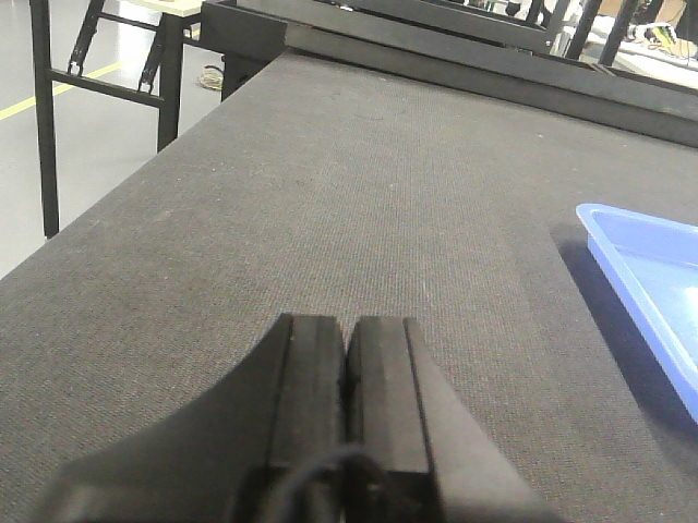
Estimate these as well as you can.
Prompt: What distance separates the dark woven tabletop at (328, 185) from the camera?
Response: The range from the camera to the dark woven tabletop at (328, 185) is 50.4 cm.

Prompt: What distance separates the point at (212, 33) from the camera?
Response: The range from the camera to the point at (212, 33) is 121.4 cm.

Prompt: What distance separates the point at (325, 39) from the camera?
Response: The range from the camera to the point at (325, 39) is 90.6 cm.

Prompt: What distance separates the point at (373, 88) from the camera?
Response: The range from the camera to the point at (373, 88) is 83.9 cm.

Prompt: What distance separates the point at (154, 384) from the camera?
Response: The range from the camera to the point at (154, 384) is 26.0 cm.

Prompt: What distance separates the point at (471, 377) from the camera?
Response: The range from the camera to the point at (471, 377) is 31.1 cm.

